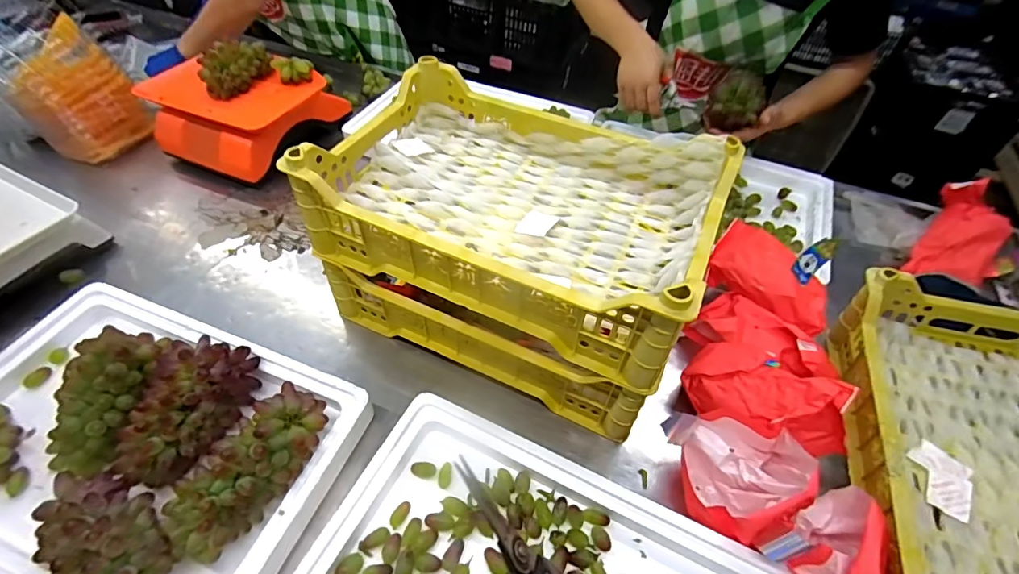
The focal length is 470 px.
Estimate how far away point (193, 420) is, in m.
0.488
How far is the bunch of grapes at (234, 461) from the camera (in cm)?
48.9
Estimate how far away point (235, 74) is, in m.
0.833
